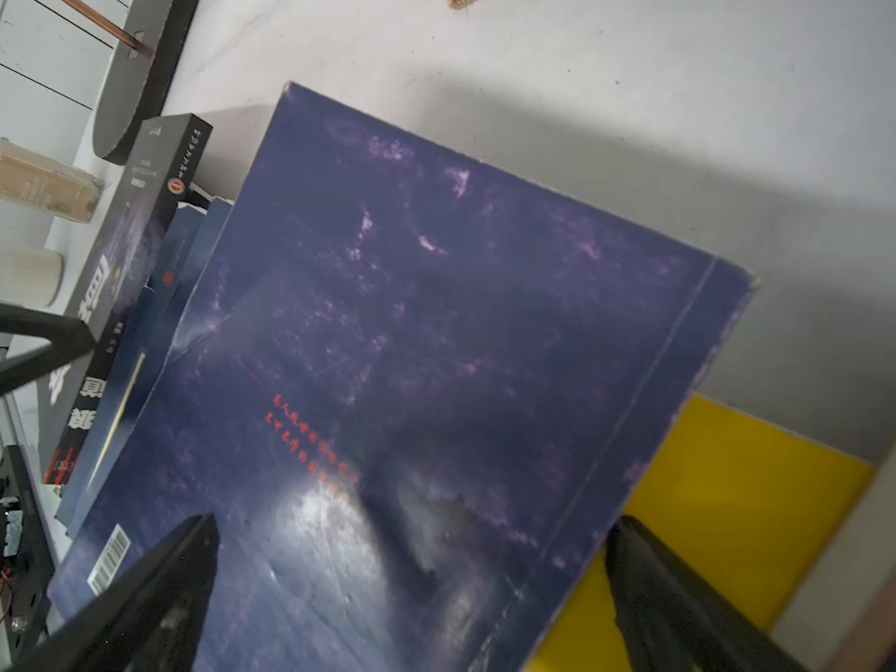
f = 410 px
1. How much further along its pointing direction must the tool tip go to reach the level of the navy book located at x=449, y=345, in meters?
~0.027 m
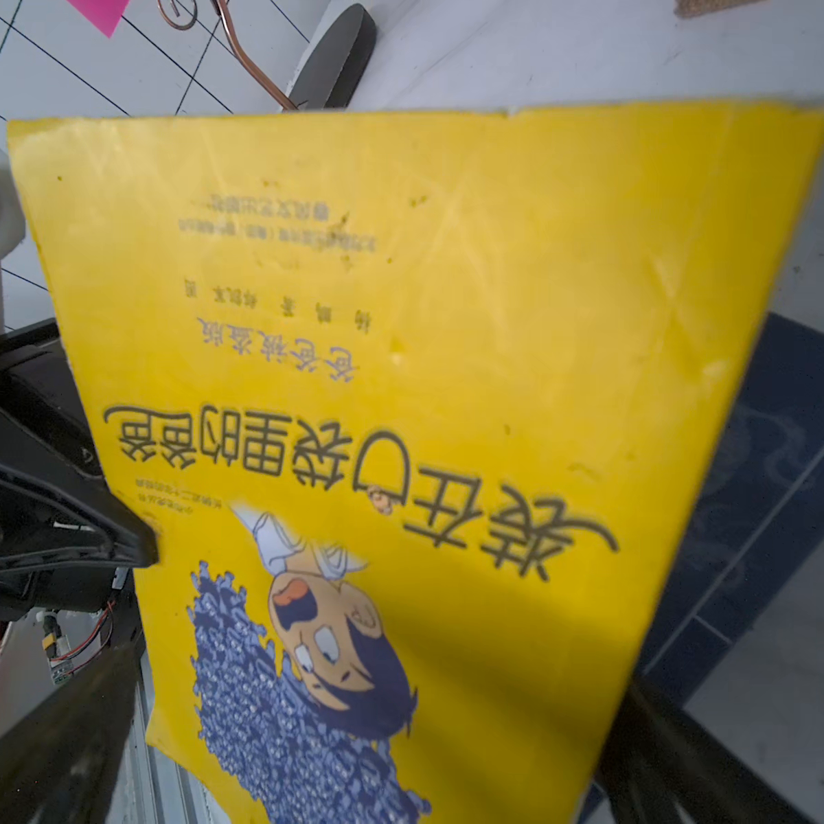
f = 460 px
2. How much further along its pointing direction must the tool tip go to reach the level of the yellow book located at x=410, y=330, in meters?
~0.011 m
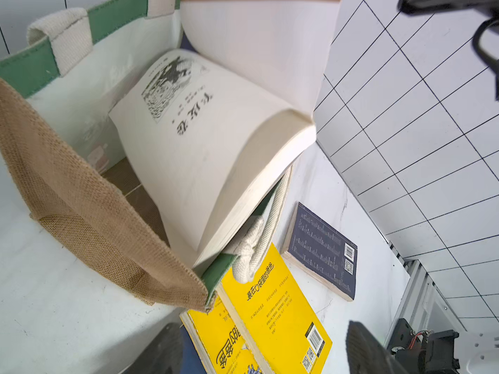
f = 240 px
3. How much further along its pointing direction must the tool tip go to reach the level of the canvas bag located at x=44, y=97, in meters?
~0.129 m
